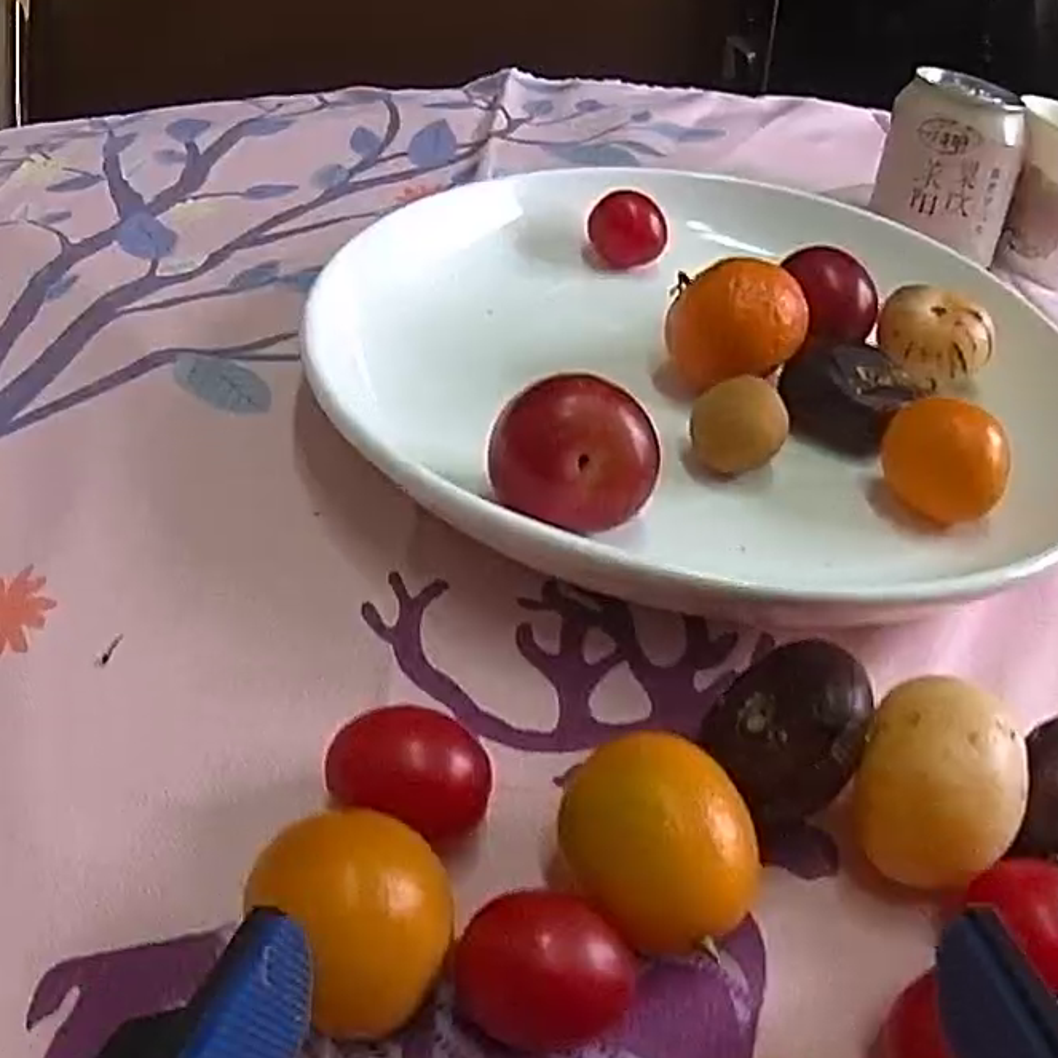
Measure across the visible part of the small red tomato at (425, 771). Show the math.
Real size ~ 3.1 cm
Opposite edges: (335, 734), (489, 798)
Size in the image = sqrt((489 - 335)**2 + (798 - 734)**2) = 167 px
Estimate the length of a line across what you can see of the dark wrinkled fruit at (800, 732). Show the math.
Real size ~ 3.1 cm
Opposite edges: (752, 664), (841, 790)
Size in the image = sqrt((841 - 752)**2 + (790 - 664)**2) = 154 px
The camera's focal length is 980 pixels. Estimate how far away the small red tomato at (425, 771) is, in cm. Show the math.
Distance = focal length * real size / size in the image = 980 * 3.1 / 167 = 18.2 cm
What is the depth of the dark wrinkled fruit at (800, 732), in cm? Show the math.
Distance = focal length * real size / size in the image = 980 * 3.1 / 154 = 19.7 cm
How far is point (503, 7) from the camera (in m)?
0.92
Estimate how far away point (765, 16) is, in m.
0.97
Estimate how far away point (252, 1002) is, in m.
0.10
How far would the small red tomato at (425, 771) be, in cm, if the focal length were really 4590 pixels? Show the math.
Distance = focal length * real size / size in the image = 4590 * 3.1 / 167 = 85.2 cm
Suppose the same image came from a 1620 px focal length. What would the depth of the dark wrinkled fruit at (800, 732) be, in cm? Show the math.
Distance = focal length * real size / size in the image = 1620 * 3.1 / 154 = 32.6 cm
